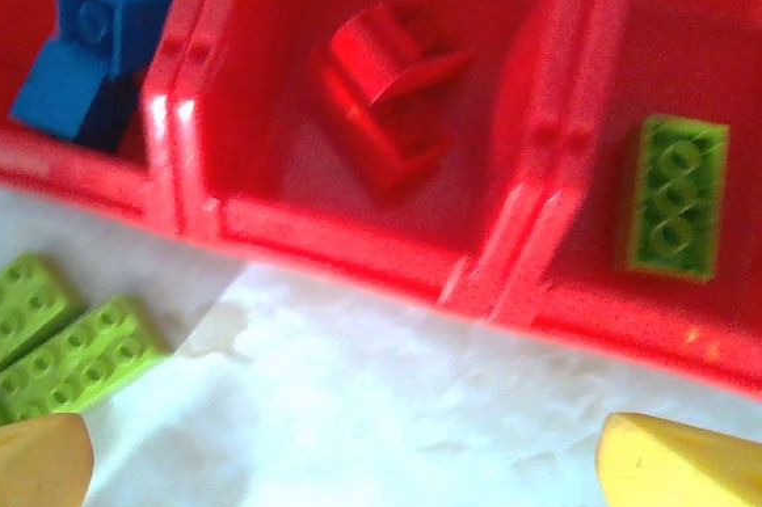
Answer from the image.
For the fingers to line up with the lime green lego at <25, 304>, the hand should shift 133 millimetres to the left.
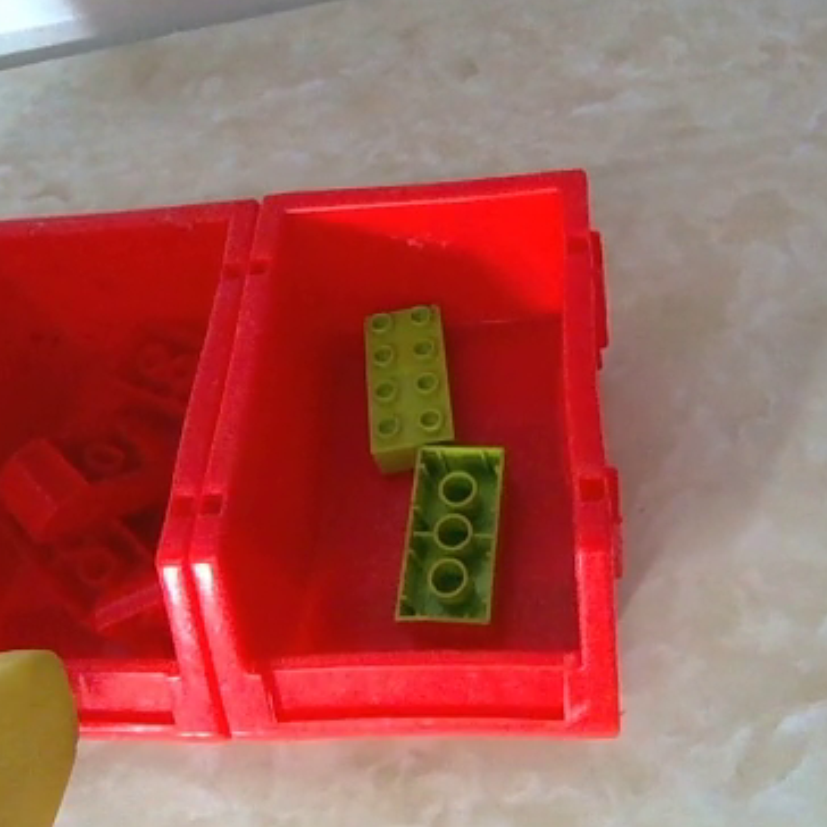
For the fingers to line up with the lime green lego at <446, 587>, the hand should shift 21 millimetres to the left.
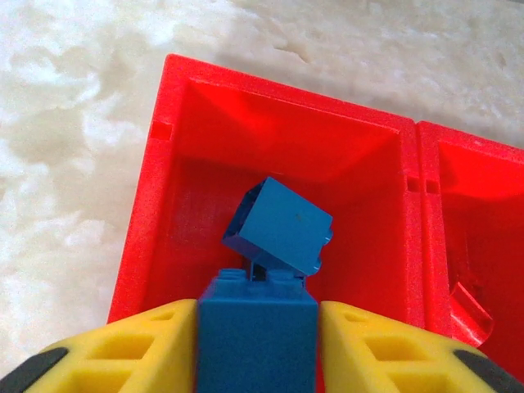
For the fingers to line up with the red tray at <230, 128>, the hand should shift 14 millimetres to the left.
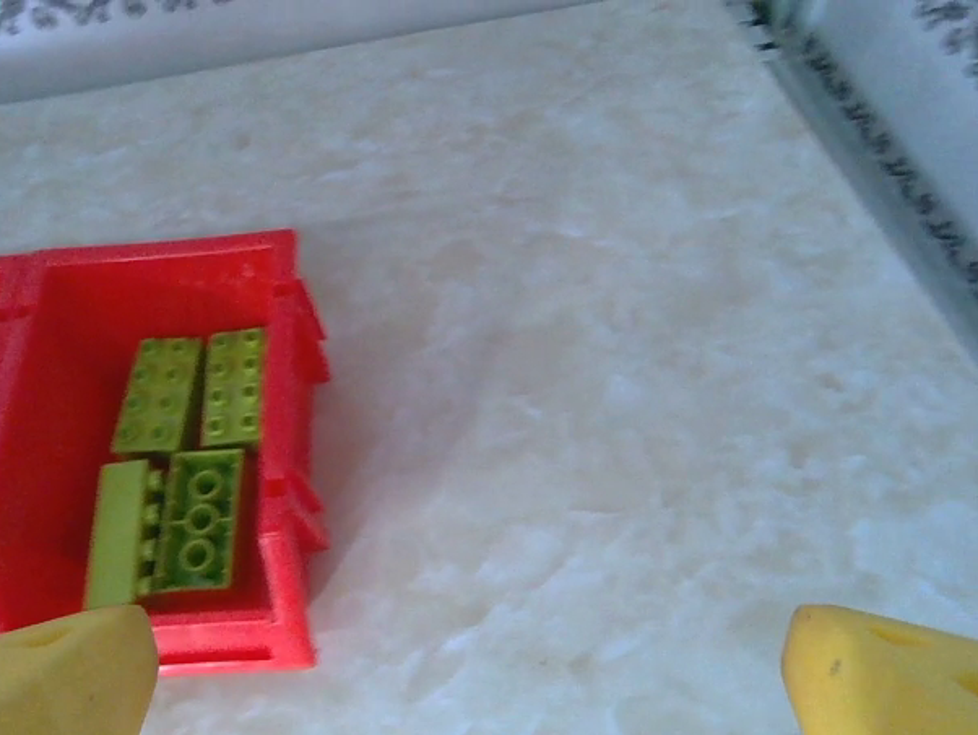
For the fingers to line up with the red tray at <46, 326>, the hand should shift 182 millimetres to the left.
